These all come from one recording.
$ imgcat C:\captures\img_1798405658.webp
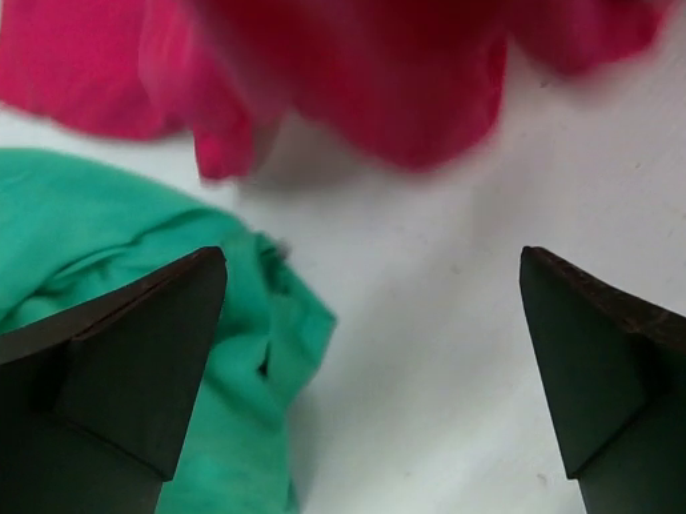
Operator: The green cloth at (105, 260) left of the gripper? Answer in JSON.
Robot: {"result": true}
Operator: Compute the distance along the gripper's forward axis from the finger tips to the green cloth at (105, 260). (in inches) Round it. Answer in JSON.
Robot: {"result_in": 3}
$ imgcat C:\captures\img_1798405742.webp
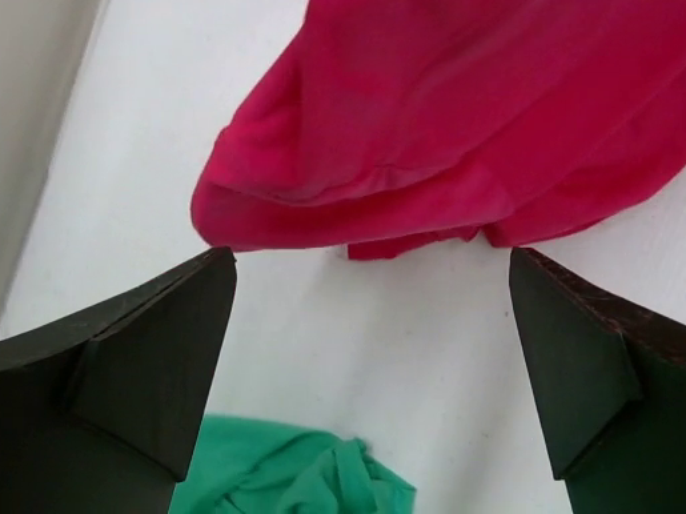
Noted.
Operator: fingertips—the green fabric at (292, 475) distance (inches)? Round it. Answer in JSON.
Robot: {"result_in": 13}
